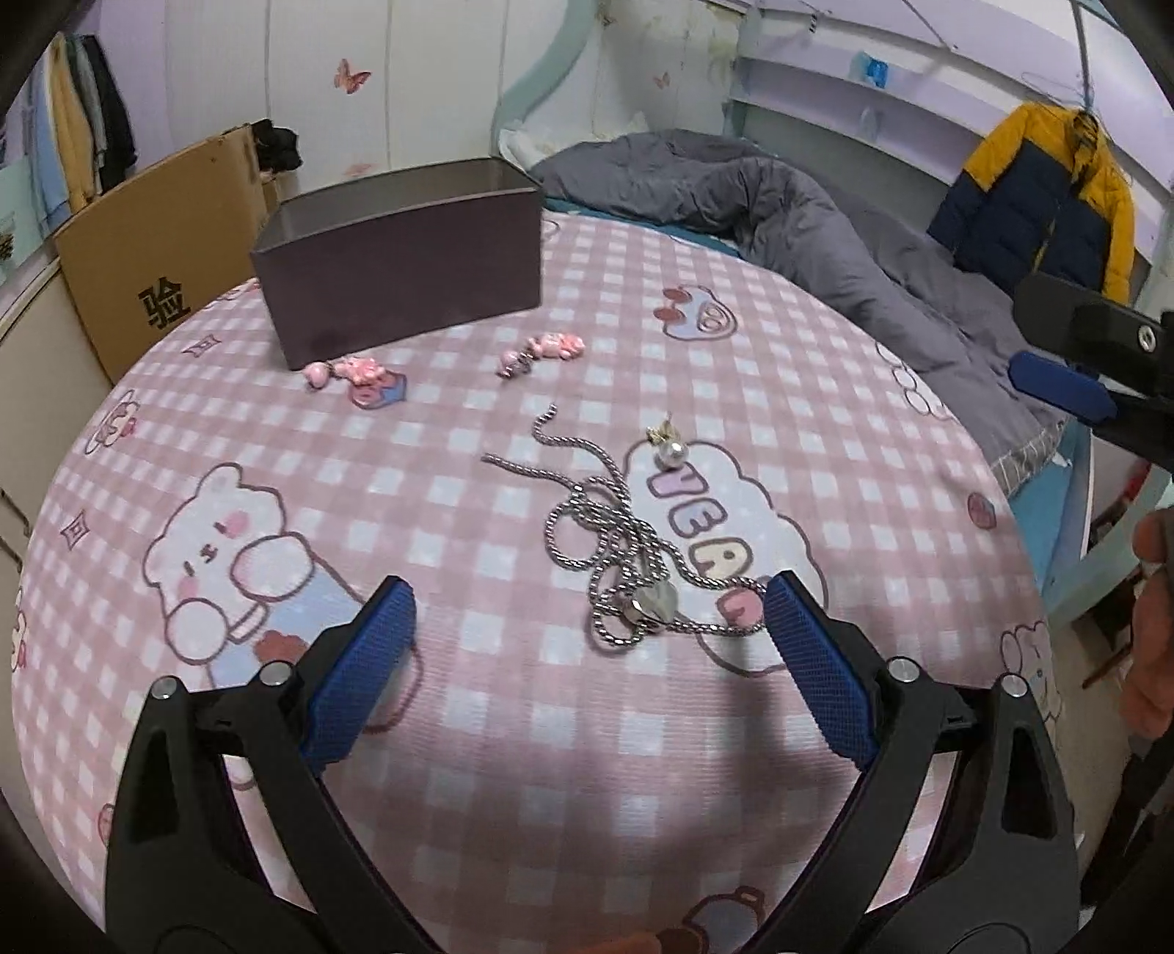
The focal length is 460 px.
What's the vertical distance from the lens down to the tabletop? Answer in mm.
The camera is 129 mm above the tabletop.
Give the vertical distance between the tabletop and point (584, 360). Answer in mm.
Relative to the tabletop, the height of point (584, 360) is 0 mm.
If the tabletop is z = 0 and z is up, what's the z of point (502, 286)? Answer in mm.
Measured up from the tabletop, point (502, 286) is at 16 mm.
